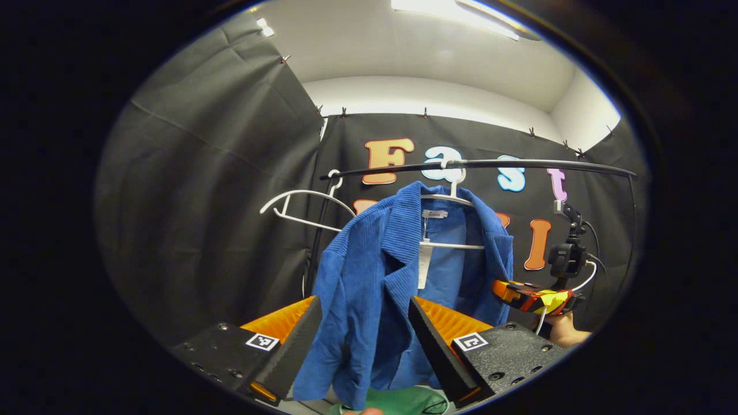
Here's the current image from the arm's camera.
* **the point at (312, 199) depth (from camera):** 0.996 m
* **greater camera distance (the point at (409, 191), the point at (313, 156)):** The point at (313, 156)
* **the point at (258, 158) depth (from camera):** 0.609 m
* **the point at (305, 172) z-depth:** 0.962 m
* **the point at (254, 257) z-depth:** 0.630 m
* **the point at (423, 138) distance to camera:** 0.920 m
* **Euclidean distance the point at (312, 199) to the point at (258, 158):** 0.436 m
